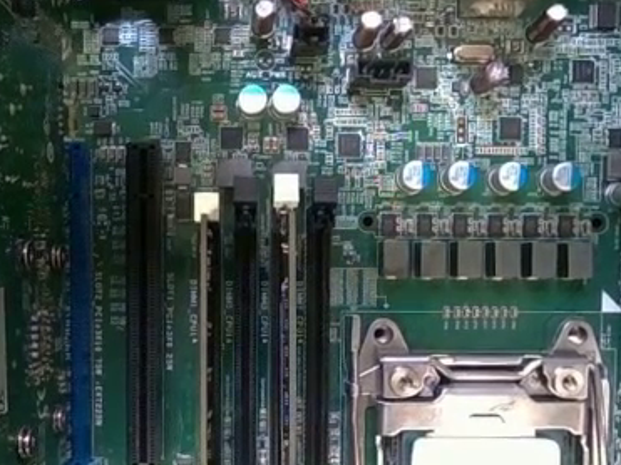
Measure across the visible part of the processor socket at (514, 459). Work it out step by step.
Physical span ≈ 7.3 cm
Opposite edges: (355, 459), (610, 459)
Span in pixels = 610 - 355 = 255 px
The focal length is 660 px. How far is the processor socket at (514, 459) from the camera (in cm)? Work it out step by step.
Depth = focal length * physical span / span in pixels = 660 * 7.3 / 255 = 18.9 cm
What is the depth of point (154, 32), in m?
0.187
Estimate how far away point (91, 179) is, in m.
0.187
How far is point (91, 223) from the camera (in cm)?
18.9
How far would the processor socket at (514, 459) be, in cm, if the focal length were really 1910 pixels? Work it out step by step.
Depth = focal length * physical span / span in pixels = 1910 * 7.3 / 255 = 54.7 cm
